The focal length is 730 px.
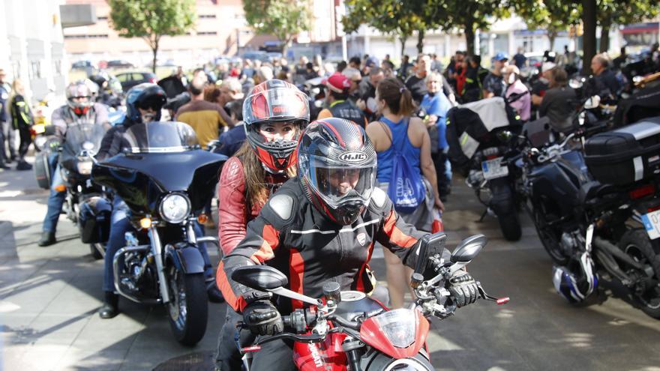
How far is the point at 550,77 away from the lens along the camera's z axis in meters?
9.91

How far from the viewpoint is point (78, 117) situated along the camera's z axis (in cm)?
825

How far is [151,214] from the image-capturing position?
17.6 ft

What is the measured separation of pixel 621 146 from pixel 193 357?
329 cm

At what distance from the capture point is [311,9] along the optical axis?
5816 centimetres

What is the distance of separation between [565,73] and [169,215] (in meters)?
6.51

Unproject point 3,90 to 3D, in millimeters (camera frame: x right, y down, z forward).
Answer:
(-6375, -1859, 14227)

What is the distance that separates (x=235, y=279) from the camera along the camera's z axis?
2.46 metres

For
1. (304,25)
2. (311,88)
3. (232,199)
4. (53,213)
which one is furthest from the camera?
(304,25)

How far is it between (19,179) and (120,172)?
8837 mm

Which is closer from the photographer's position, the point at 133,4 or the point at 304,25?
the point at 133,4

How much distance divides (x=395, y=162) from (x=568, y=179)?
6.01ft

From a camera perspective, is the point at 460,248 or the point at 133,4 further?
the point at 133,4

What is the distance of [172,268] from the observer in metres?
5.27

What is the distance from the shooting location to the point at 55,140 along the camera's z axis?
8.70 meters

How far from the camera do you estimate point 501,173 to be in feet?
25.9

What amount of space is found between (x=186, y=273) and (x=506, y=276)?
3.14 meters

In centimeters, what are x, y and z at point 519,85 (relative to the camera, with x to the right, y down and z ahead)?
(278, -148, 1070)

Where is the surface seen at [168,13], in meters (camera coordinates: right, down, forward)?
(-10.05, -10.68, 45.31)

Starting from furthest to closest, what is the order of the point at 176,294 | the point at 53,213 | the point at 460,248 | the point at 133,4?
the point at 133,4
the point at 53,213
the point at 176,294
the point at 460,248

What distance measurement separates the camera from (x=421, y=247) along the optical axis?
9.61 ft

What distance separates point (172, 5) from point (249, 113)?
44009 mm

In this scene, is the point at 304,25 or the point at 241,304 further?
the point at 304,25
